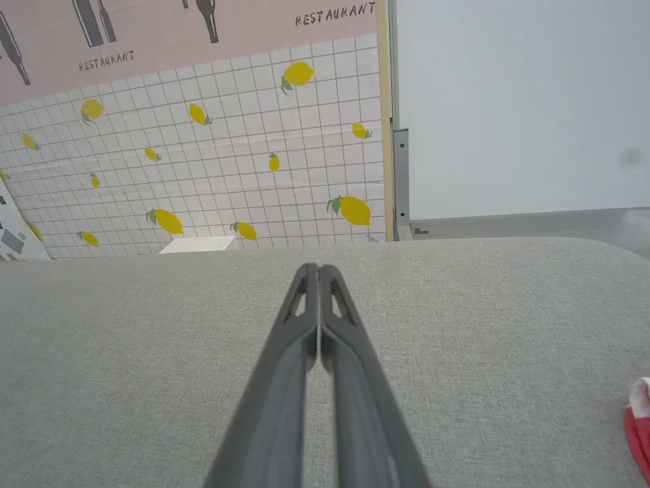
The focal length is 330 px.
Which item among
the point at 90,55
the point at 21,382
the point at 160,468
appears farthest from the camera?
the point at 90,55

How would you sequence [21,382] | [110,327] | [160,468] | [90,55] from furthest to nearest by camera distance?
[90,55] > [110,327] > [21,382] > [160,468]

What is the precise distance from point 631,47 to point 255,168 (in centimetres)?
86.5

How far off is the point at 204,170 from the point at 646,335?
0.824 meters

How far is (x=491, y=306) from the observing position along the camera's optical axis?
0.974ft

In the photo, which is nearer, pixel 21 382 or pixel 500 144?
pixel 21 382

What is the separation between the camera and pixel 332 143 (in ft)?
2.416

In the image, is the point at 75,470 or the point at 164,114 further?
the point at 164,114

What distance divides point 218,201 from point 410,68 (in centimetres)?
57.3

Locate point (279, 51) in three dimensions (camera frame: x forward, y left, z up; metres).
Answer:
(0.667, 0.091, 0.391)

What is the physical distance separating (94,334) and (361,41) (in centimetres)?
65.0

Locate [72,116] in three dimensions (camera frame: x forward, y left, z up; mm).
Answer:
(794, 639, 324)

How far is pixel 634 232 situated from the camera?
901mm

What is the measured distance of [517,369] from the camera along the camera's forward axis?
23.8 cm

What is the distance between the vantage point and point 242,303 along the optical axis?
32.3 centimetres

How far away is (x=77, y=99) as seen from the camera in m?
0.772

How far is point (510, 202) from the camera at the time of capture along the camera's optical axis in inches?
35.91

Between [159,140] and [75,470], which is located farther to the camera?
[159,140]

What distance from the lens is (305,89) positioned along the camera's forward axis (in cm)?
69.3

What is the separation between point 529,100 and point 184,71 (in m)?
0.792

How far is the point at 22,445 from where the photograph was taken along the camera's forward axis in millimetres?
212

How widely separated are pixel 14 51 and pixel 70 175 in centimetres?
31.5

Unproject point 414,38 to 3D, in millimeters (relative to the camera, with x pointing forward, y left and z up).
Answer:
(760, -203, 468)
